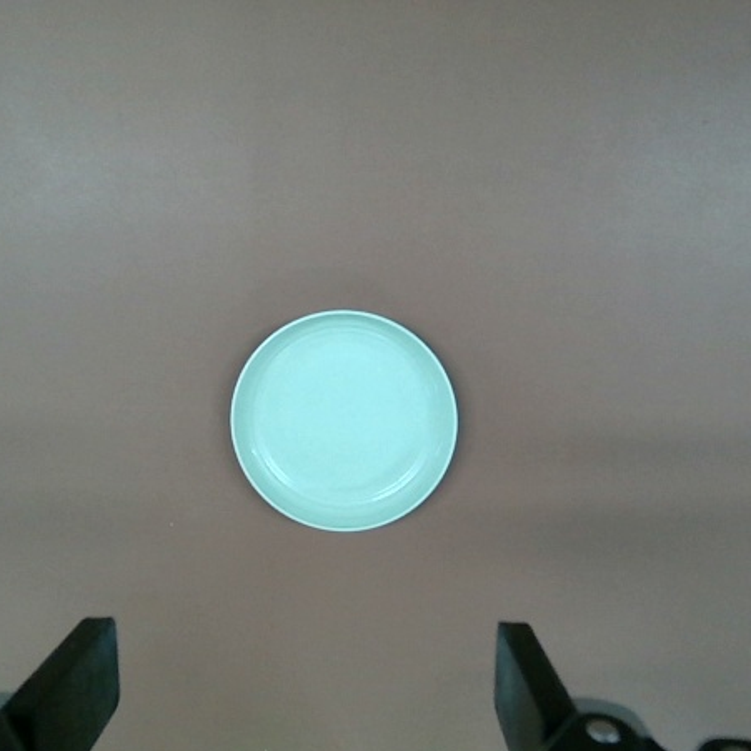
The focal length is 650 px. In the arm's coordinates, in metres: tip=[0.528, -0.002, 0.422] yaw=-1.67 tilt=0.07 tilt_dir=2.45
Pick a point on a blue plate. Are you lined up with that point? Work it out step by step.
Blue plate: pixel (345, 415)
Going straight down, the gripper lands at: (355, 389)
Gap right in the picture: about -0.010 m
Gap up in the picture: about -0.024 m
Picture right, in the arm's axes = (cos(yaw), sin(yaw)) = (cos(-1.67), sin(-1.67)) = (-0.099, -0.995)
Picture up, in the arm's axes = (-sin(yaw), cos(yaw)) = (0.995, -0.099)
Move = gap right * picture right + gap up * picture up = -0.010 * (-0.099, -0.995) + (-0.024) * (0.995, -0.099) = (-0.023, 0.012) m
Goal = tip + move = (0.528, -0.002) + (-0.023, 0.012) = (0.505, 0.010) m
Length of the move = sqrt((-0.023)^2 + 0.012^2) = 0.026 m
Lined up (within 0.02 m)? 0.026 >= 0.02, so no
